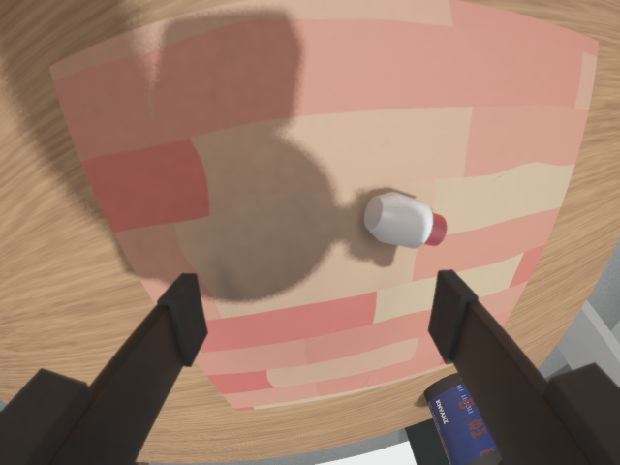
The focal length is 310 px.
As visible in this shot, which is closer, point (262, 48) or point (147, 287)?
point (262, 48)

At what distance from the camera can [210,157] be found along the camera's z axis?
10.6 cm

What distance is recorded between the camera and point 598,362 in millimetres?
1153

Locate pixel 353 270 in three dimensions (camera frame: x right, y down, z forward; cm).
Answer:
(2.2, 1.9, 15.2)

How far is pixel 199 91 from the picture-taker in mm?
91

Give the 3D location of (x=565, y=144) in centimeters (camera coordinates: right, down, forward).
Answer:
(14.2, -4.9, 12.4)

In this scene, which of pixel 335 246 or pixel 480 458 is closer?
pixel 335 246

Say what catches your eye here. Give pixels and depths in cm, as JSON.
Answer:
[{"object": "bottle", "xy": [460, 423], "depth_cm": 23.3}, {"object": "plug", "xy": [404, 221], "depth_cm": 11.2}]

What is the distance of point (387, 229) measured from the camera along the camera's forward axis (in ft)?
0.374

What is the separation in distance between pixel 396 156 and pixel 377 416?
12.62 inches

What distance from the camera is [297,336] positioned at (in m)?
0.180

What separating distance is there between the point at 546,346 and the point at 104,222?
1.628 feet

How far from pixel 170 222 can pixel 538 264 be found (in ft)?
0.794

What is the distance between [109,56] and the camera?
76 mm

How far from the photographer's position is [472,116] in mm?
110

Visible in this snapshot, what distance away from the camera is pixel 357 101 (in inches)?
4.00

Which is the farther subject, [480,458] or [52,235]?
[480,458]

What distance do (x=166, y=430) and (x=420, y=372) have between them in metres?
0.285
